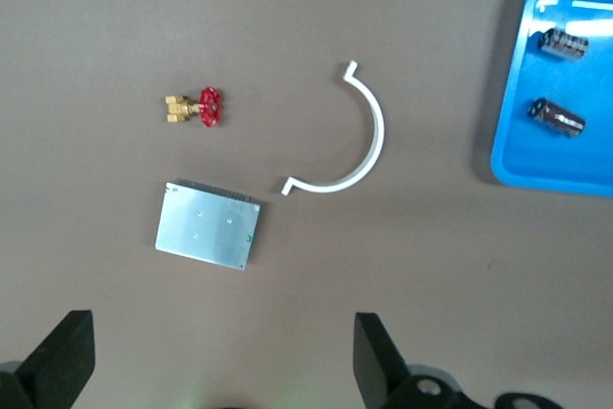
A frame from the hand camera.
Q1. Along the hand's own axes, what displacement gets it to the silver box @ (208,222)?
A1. left by 1.9 inches / down by 1.9 inches / forward by 17.3 inches

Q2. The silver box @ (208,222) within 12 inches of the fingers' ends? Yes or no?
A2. no

